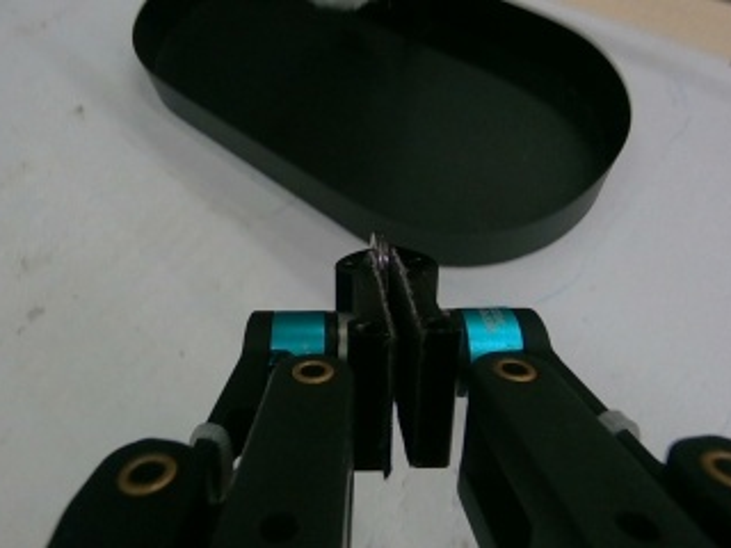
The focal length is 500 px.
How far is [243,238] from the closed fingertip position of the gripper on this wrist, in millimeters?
149

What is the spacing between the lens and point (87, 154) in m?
0.28

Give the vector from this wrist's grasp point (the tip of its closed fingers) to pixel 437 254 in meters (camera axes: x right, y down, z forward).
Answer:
(0.030, -0.015, 0.108)

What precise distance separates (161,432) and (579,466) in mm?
187

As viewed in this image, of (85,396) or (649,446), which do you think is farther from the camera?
(85,396)

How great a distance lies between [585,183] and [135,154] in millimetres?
243

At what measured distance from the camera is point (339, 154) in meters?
0.27

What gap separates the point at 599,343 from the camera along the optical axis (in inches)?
8.22

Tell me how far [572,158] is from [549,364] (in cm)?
20.1

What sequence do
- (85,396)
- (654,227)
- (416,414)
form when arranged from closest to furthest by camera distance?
(416,414) → (85,396) → (654,227)

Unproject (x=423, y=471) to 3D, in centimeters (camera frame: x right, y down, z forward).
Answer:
(2.2, 7.4, 18.8)

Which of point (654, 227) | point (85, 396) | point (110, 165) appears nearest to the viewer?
point (85, 396)

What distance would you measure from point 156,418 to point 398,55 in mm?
243

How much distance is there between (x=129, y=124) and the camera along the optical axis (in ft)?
0.96

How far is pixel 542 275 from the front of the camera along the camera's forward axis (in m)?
0.23

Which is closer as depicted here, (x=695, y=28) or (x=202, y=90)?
(x=202, y=90)

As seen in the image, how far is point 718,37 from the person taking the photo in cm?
31.8

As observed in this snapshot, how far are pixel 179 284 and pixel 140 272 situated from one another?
23 millimetres

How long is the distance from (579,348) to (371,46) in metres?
0.22

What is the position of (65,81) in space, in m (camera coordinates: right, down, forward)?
(-0.202, -0.130, 0.318)

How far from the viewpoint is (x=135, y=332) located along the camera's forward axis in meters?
0.22

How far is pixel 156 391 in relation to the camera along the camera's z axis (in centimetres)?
20.9

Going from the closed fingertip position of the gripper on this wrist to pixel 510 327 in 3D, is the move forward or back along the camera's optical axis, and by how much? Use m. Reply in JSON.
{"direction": "back", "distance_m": 0.028}

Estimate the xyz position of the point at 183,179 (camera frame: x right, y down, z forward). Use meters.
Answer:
(-0.100, -0.052, 0.268)

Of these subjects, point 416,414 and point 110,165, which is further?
point 110,165

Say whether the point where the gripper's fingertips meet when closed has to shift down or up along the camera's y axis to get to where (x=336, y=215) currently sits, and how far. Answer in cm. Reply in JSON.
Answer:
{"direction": "up", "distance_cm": 3.4}

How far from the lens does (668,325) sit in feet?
0.69
